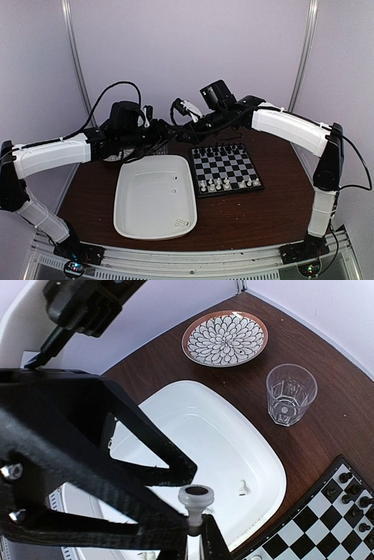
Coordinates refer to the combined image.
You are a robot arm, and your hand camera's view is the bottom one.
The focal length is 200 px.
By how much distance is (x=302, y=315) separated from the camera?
454 mm

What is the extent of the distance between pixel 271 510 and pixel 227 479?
0.115 meters

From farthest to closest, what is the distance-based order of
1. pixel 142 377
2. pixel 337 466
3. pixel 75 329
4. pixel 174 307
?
pixel 174 307 > pixel 142 377 > pixel 337 466 > pixel 75 329

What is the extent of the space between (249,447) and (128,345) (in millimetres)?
470

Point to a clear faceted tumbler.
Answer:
(290, 393)

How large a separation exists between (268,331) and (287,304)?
0.144 meters

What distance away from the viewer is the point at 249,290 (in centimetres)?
57.8

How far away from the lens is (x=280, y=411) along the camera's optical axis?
0.292 m

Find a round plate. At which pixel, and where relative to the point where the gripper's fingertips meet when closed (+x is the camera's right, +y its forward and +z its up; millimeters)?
[225,338], offset (87, 376, 256)

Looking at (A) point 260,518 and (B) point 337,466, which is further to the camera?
(B) point 337,466

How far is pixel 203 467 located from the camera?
1.140 ft

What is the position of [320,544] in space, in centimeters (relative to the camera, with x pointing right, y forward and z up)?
(20.3, 21.9, -19.7)

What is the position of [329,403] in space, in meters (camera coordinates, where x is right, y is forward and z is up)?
(0.279, 0.330, 0.030)

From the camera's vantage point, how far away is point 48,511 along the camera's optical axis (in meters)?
0.064

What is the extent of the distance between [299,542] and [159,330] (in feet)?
2.108

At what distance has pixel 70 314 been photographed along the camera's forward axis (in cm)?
6.2

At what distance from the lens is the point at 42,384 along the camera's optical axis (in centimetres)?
6.4

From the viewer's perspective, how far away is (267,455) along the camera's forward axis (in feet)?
0.842

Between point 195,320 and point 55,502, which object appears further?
point 195,320
